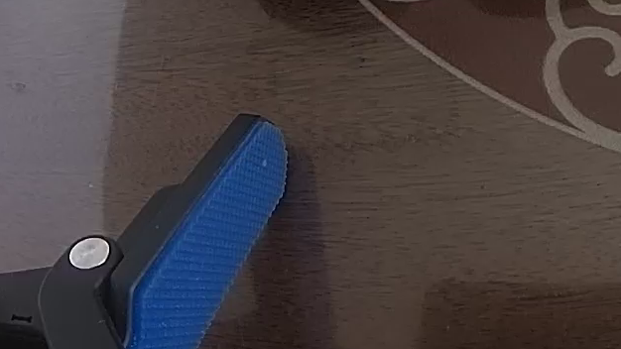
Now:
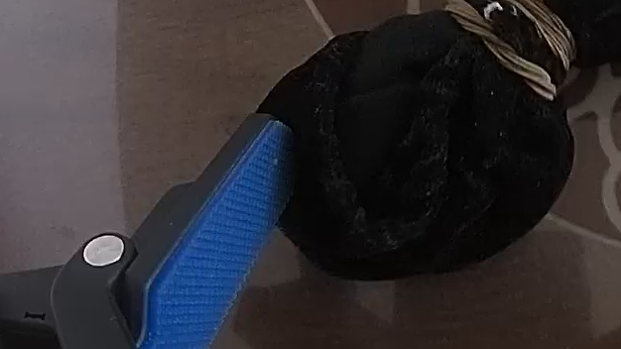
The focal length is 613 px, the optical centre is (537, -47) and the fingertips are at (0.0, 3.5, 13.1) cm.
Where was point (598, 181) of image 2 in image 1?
[540, 57]
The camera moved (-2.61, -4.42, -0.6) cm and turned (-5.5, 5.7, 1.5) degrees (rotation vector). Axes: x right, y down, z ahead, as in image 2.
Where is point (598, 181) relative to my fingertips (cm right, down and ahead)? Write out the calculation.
Same point in image 1: (540, 57)
Lens distortion: small
With the camera's turn undone = (540, 57) rotated by (5.5, -5.7, -1.5) degrees = (481, -2)
Disparity in y = -2 - 181 = -183 px
Pixels from centre = -2 - (-47) = 45 px
Depth = (focal length × move down - pixels from centre × move ahead) / disparity = (613 × (-4.42) - 45 × (-0.6)) / (-183) = (-2709.46 - (-27)) / (-183) = -2682.46 / (-183) = 14.7 cm
Right of the camera ≈ 1.5 cm
Down from the camera ≈ 5.7 cm
From the fingertips = (right, down, depth) - fingertips = (1.5, 5.7, 14.7) - (0.0, 3.5, 13.1) = (1.5, 2.2, 1.6) cm
Between the fingers? no
